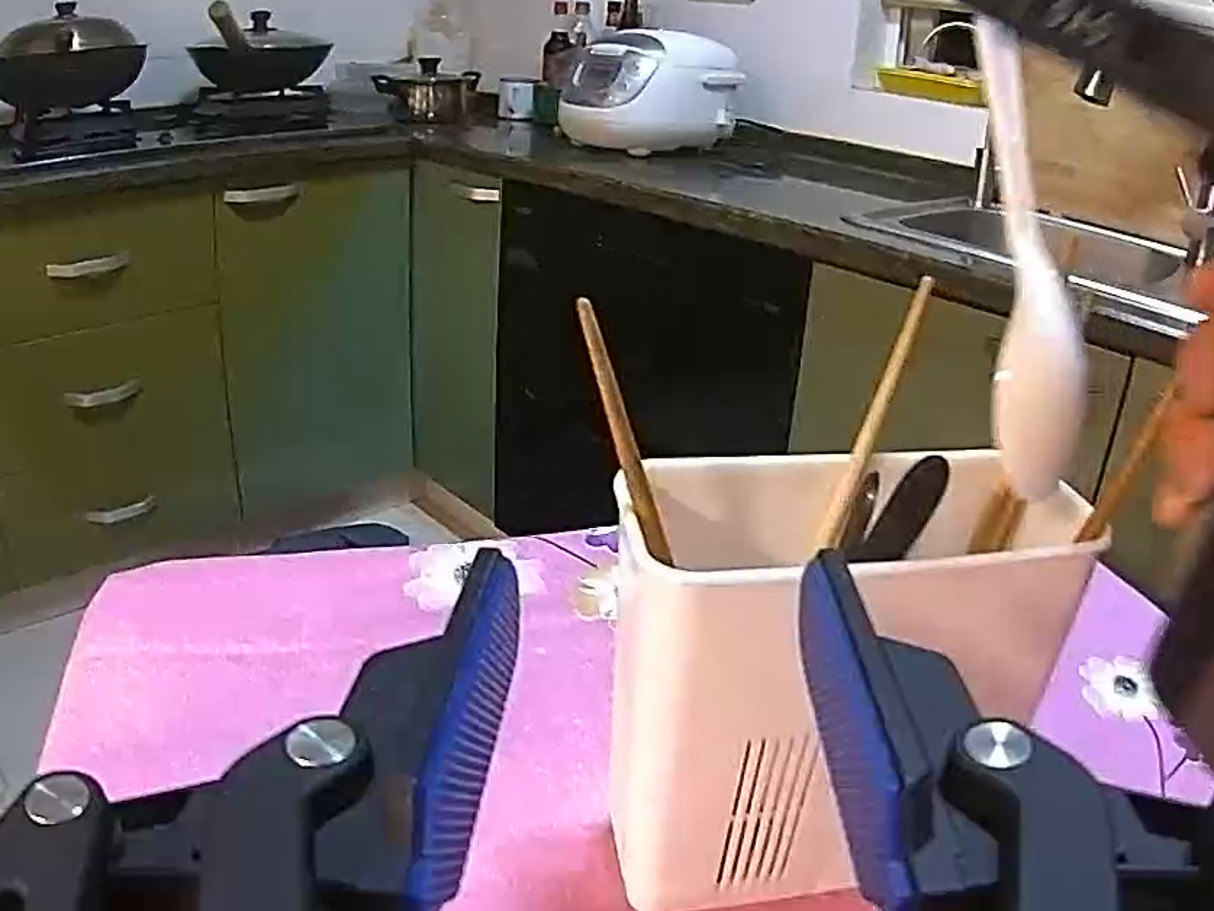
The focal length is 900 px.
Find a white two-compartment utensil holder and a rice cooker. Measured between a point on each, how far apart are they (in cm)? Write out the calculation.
White two-compartment utensil holder: at (717, 771), depth ≈ 24.3 cm
Rice cooker: at (644, 89), depth ≈ 142.6 cm
Difference across the image ≈ 56.4 cm
Depth difference = 142.6 − 24.3 = 118.3 cm
Straight-line distance = √(difference across the image² + depth difference²) = √(56.4² + 118.3²) = 131.1 cm
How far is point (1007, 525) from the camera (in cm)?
28.2
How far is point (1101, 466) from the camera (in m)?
0.859
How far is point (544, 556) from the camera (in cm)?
49.3
